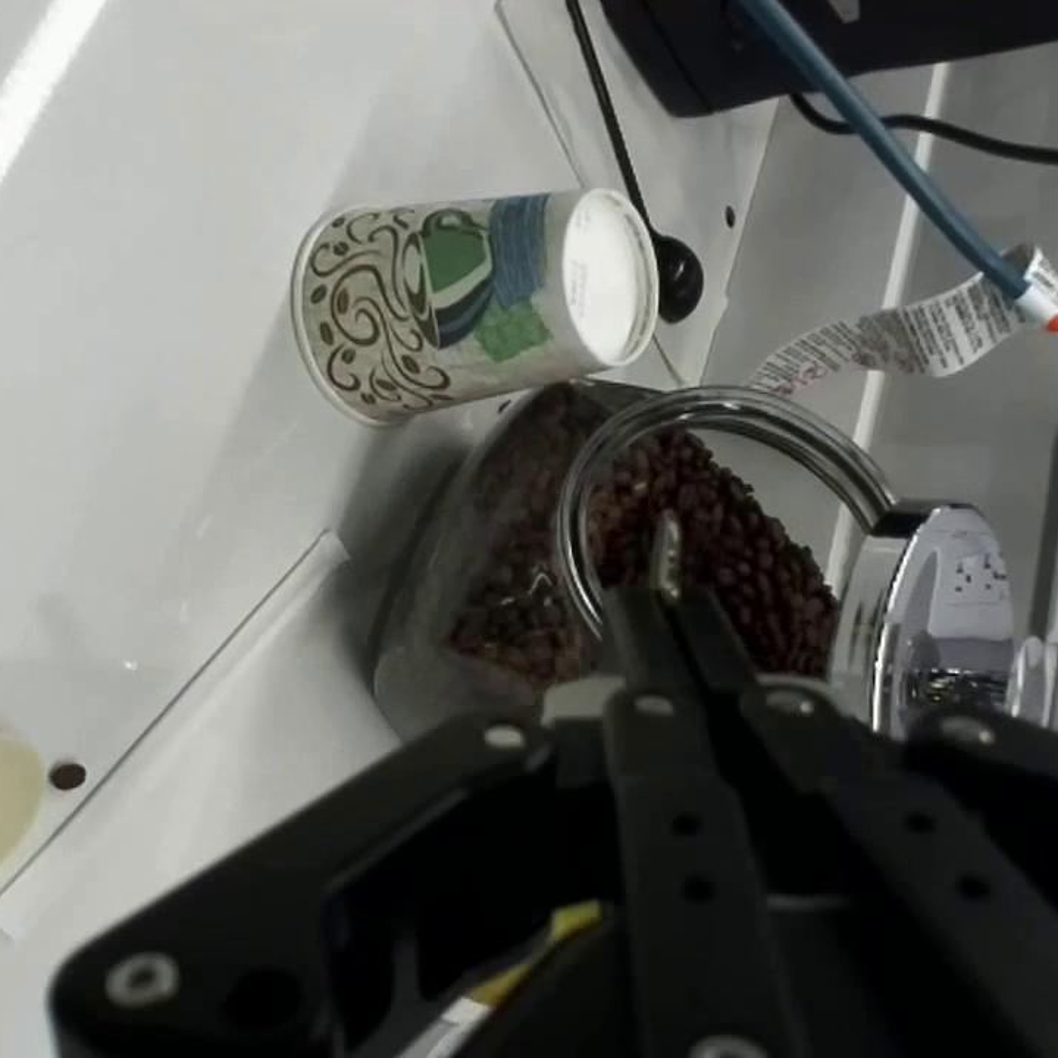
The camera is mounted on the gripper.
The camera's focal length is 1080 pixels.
[request] the paper cup @ 478,299, width
(in millimetres)
[reply] approx. 68 millimeters
[request] How long is the paper cup @ 478,299 physically? (in millimetres)
[reply] approx. 136 millimeters
